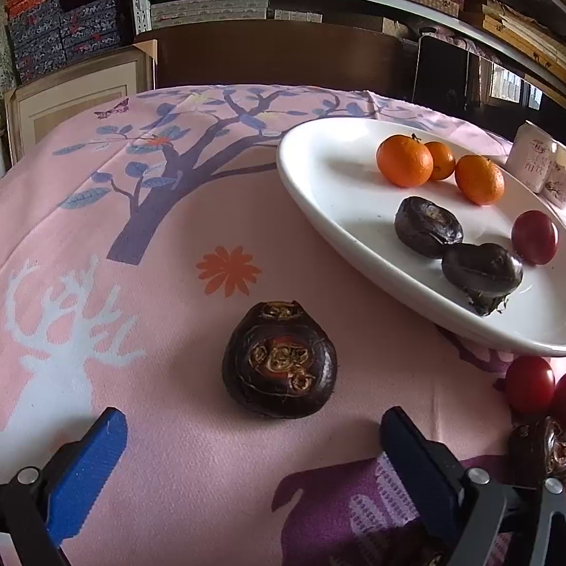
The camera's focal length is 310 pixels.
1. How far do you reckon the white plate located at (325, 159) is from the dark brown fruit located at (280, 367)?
roughly 6.9 in
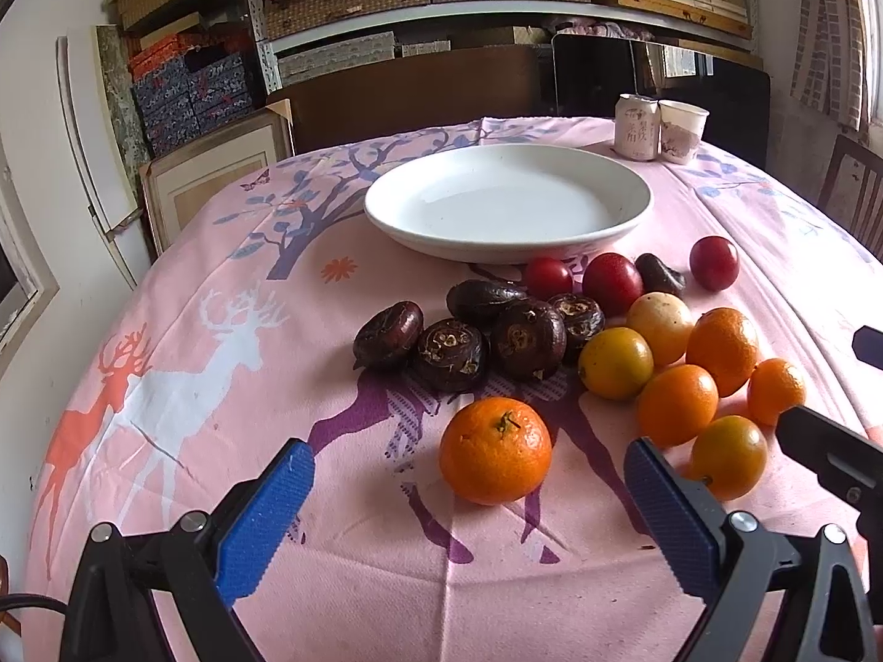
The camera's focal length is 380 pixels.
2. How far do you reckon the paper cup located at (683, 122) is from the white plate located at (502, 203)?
roughly 12.0 in
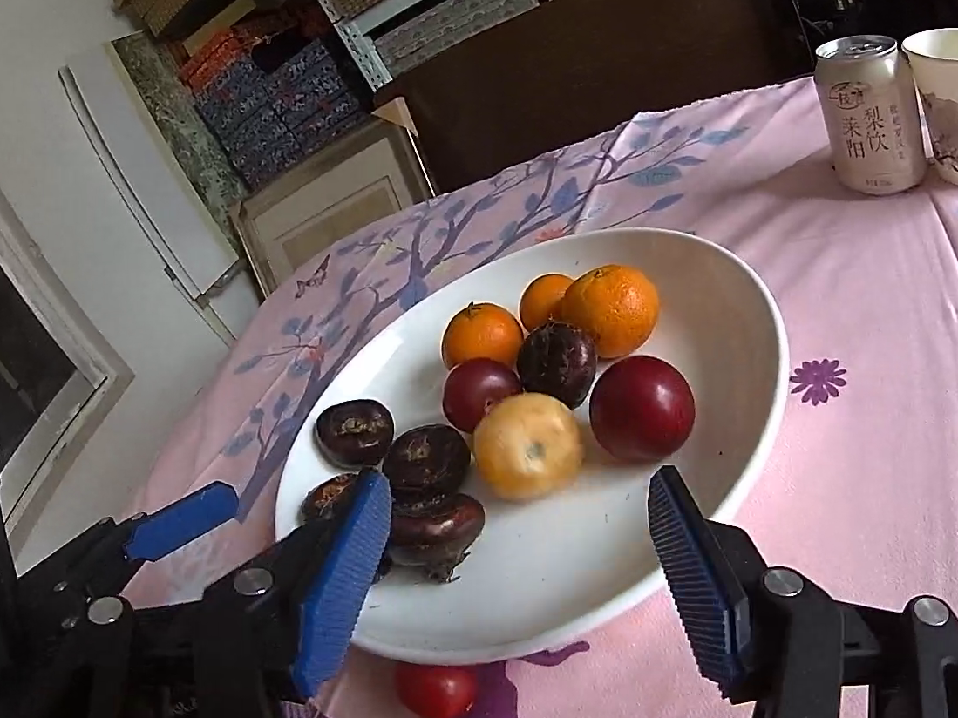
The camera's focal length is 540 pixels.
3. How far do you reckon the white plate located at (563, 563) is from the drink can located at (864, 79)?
roughly 11.4 in
